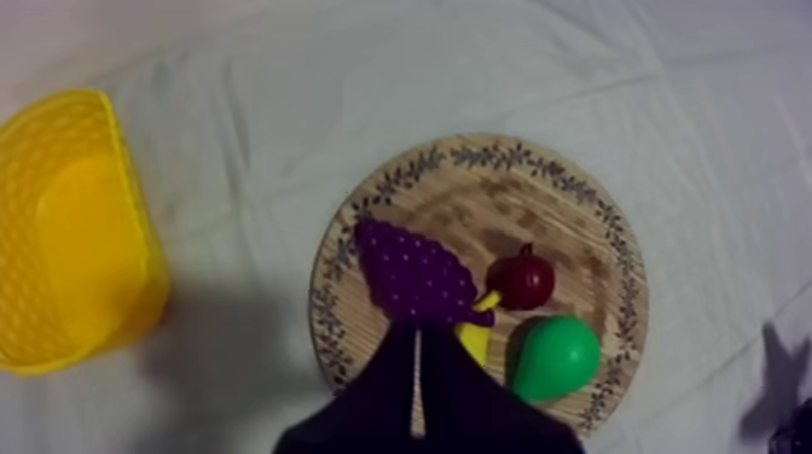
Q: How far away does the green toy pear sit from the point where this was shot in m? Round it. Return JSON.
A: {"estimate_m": 0.36}
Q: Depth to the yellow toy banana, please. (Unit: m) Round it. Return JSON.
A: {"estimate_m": 0.38}
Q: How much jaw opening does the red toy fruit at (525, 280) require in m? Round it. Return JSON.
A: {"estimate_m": 0.05}
